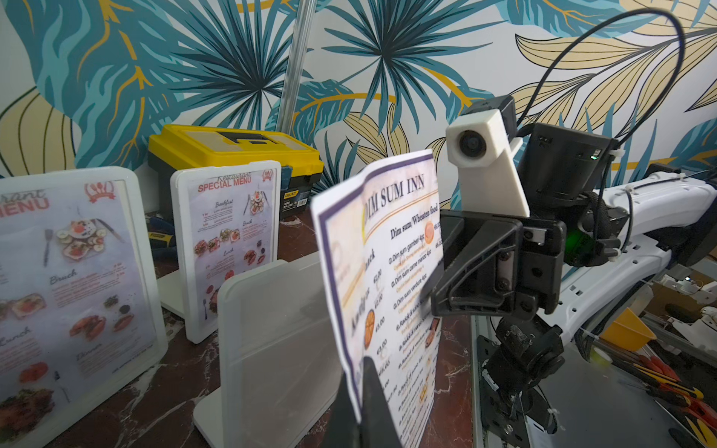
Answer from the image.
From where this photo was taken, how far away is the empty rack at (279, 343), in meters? Roughly 0.224 meters from the viewpoint.
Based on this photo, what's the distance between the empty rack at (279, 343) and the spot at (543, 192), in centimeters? Estimated: 26.8 centimeters.
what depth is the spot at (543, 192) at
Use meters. Roughly 0.228 meters.
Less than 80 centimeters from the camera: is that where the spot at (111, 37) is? Yep
